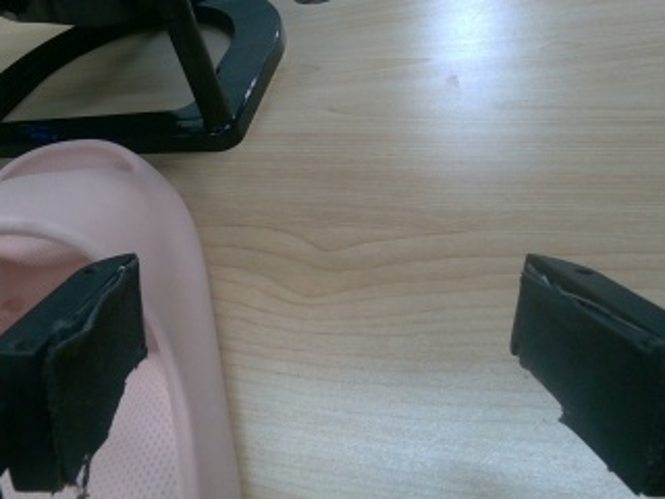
- Looking at this photo, what's the depth of point (441, 219)?
- Approximately 208mm
- Which lies at a shorter distance from the camera: point (121, 350) or point (443, 156)?
- Point (121, 350)
- please estimate depth for point (391, 119)
- Approximately 260mm
- How much farther into the scene does point (607, 136) lie than point (171, 389)?
- Approximately 89mm
- Measure how far point (443, 156) and point (21, 71) are from each other.
- Approximately 370mm
- Give me the range from the camera to point (21, 71).
- Approximately 368mm
- distance point (121, 350) and point (607, 136)
- Approximately 235mm
